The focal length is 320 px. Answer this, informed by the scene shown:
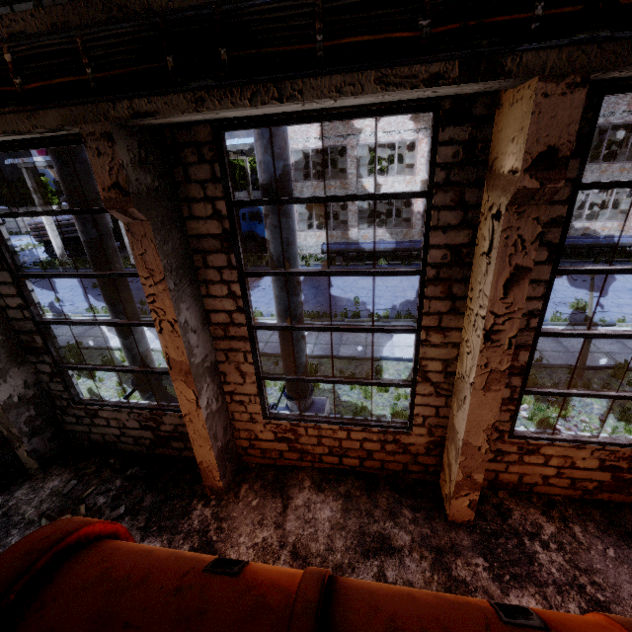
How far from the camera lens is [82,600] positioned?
3125 mm

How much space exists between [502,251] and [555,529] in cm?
517

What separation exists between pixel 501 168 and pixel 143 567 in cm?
588

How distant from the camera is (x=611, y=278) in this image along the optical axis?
16766 mm

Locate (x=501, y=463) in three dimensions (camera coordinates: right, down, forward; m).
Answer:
(3.41, 2.72, 5.82)

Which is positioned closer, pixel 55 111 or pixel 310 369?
pixel 55 111

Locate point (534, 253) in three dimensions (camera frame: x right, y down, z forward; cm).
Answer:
(240, -69, 347)

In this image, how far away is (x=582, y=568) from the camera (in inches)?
192

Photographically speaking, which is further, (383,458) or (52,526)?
(383,458)

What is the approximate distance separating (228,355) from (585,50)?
18.9 feet

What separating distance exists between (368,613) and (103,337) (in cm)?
1526

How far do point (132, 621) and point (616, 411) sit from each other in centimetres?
1108

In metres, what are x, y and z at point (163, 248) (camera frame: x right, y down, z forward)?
(-2.10, -0.93, 4.35)

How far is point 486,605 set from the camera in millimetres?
3166

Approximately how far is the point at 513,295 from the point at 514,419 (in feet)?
9.29

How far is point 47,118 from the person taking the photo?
3547 millimetres

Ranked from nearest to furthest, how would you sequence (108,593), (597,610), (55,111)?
(108,593), (55,111), (597,610)

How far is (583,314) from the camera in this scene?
13367mm

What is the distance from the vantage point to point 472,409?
4477 mm

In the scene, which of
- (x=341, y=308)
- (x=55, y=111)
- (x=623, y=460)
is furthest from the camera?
(x=341, y=308)

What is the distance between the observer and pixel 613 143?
145 feet

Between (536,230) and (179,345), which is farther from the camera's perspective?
(179,345)

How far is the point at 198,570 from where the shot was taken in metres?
3.46
